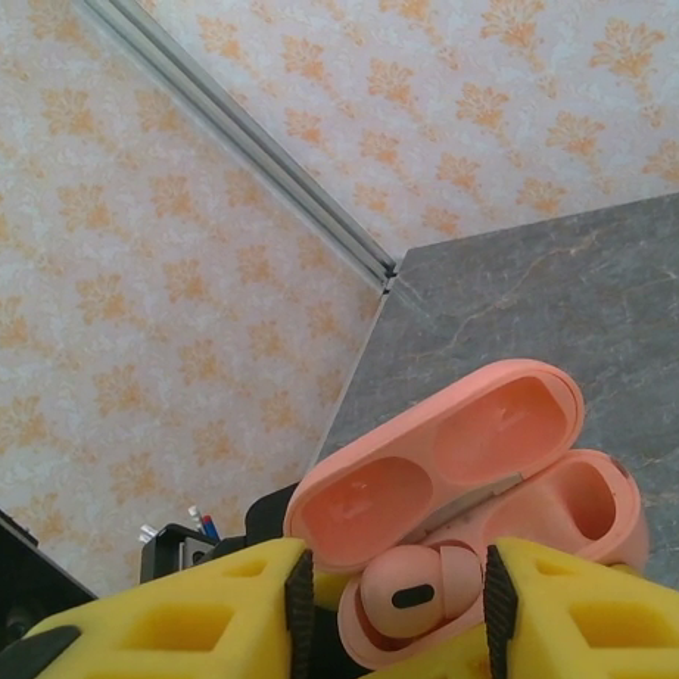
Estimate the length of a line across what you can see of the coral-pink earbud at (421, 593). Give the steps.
True size: about 1.5 cm
Edges: (421, 545), (421, 635)
Apparent size = 635 - 545 = 90 px
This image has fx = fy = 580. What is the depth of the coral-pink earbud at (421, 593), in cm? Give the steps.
Distance from the camera = focal length * true size / apparent size = 580 * 1.5 / 90 = 9.7 cm
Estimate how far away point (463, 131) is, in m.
0.593
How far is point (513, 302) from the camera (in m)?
0.617
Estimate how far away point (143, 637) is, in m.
0.068
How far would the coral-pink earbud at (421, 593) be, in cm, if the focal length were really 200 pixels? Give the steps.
Distance from the camera = focal length * true size / apparent size = 200 * 1.5 / 90 = 3.3 cm
